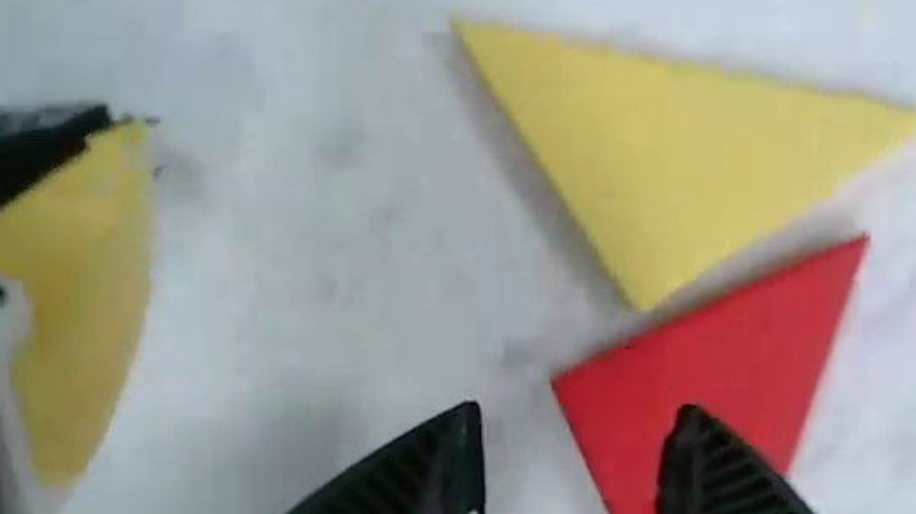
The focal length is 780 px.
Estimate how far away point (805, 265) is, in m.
0.171
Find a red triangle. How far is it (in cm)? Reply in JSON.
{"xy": [746, 358], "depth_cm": 17.3}
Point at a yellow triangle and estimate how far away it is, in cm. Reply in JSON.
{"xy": [677, 160], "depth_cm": 17.3}
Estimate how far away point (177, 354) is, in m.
0.193
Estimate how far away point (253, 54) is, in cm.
19.2
